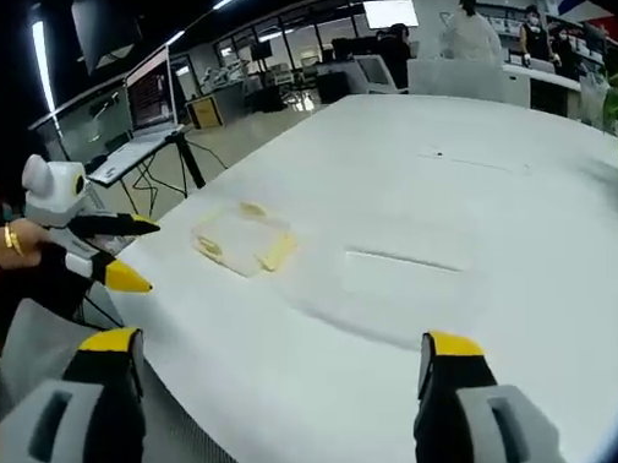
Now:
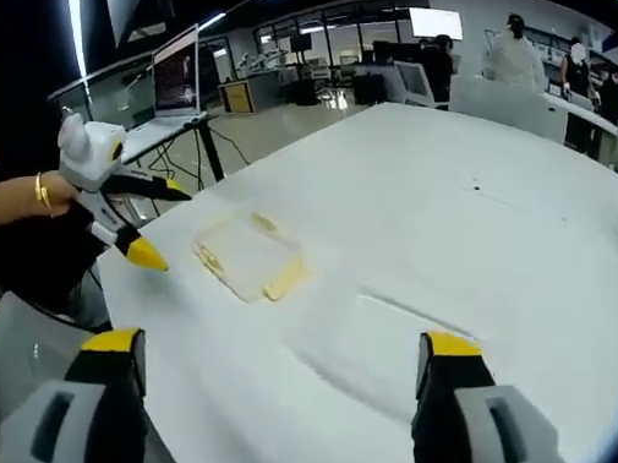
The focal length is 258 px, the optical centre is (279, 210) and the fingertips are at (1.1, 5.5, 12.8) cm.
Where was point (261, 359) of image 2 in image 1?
[269, 321]
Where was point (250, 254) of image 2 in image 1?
[244, 237]
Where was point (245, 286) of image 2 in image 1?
[243, 264]
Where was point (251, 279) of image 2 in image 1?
[248, 258]
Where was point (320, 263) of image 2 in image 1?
[306, 235]
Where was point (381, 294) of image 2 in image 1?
[366, 249]
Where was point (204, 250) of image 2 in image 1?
[204, 240]
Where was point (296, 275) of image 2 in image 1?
[287, 248]
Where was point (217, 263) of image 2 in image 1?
[217, 249]
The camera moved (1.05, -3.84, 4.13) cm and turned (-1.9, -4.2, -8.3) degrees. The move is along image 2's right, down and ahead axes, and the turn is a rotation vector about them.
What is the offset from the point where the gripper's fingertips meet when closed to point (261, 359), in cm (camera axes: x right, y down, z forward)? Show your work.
Match in image 1: (269, 321)
Lens distortion: too large to triangulate
Depth by eye ≈ 22.7 cm
Right of the camera ≈ -1.8 cm
Down from the camera ≈ 14.9 cm
Offset = (right, down, depth) − fingertips = (-1.8, 14.9, 22.7) − (1.1, 5.5, 12.8) = (-2.9, 9.4, 9.9) cm
Between the fingers? no
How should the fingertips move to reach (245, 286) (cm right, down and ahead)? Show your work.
Match in image 1: (243, 264)
Lens distortion: small
Without the rotation = (243, 264) rotated by (1.9, 4.2, 8.3) degrees = (256, 250)
Parallax in y = 250 − 286 = -36 px
Pixels from centre = 250 − 210 = 40 px
Depth = (focal length × move down − pixels from centre × move ahead) ÷ parallax = (258 × (-3.84) − 40 × 4.13) ÷ (-36) = (-990.72 − 165.2) ÷ (-36) = -1155.92 ÷ (-36) = 32.1 cm
Right of the camera ≈ -4.4 cm
Down from the camera ≈ 9.8 cm
Offset = (right, down, depth) − fingertips = (-4.4, 9.8, 32.1) − (1.1, 5.5, 12.8) = (-5.5, 4.3, 19.3) cm
Between the fingers? no
